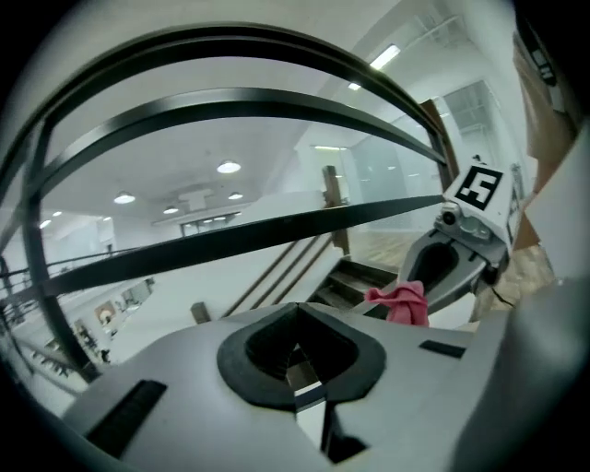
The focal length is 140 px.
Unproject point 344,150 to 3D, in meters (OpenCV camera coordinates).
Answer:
(1.322, -2.408, 3.481)

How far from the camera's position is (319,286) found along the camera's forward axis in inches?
73.23

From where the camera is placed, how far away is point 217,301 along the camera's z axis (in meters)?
1.50

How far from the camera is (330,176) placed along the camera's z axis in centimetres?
190.0

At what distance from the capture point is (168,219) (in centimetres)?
603.7

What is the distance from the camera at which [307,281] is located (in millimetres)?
1837

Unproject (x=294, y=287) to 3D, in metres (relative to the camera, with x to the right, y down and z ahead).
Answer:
(-0.037, 0.677, 1.783)

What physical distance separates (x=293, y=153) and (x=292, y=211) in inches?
86.07

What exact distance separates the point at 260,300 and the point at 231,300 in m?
0.36

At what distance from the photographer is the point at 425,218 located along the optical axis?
231.3 centimetres

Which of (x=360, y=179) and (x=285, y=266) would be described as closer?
(x=285, y=266)

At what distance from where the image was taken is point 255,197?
7288 millimetres

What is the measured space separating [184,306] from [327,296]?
5.893ft

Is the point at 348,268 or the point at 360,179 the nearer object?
the point at 348,268

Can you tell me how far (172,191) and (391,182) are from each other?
835.5 cm

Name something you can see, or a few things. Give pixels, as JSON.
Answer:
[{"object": "dark bar", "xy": [277, 230]}]

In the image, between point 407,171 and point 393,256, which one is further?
point 407,171

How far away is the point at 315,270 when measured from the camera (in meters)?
1.88
